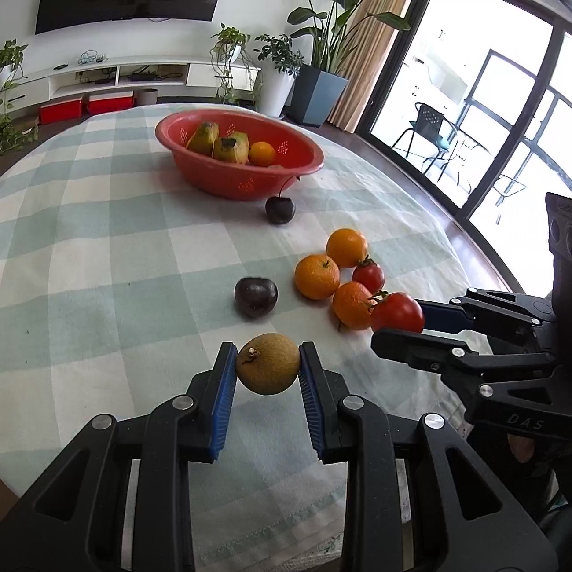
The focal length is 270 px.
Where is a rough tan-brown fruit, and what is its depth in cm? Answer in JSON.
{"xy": [267, 364], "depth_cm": 10.6}
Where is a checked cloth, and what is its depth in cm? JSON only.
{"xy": [98, 273], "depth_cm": 17.8}
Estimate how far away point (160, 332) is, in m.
0.17
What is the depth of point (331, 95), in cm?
187.9
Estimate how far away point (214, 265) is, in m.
0.22
